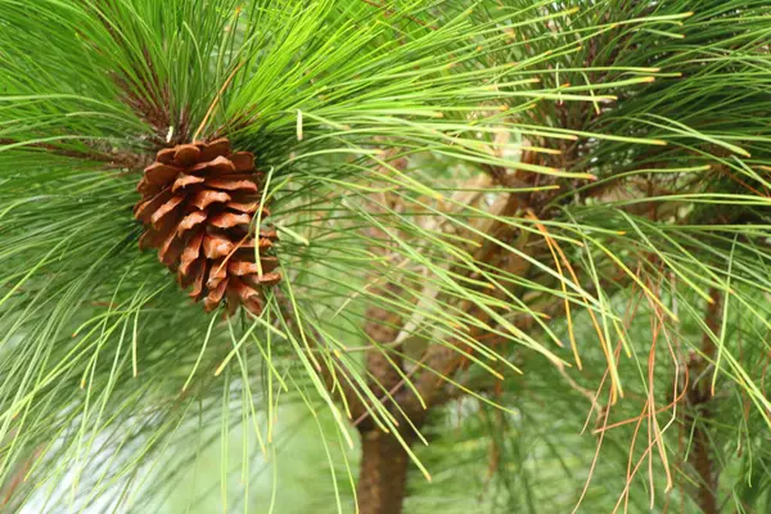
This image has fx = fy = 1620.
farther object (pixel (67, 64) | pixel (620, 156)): pixel (620, 156)
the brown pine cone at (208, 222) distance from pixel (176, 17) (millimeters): 98
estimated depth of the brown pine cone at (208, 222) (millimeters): 773
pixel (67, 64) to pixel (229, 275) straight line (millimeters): 127
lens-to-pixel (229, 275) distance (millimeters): 776
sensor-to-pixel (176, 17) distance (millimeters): 750
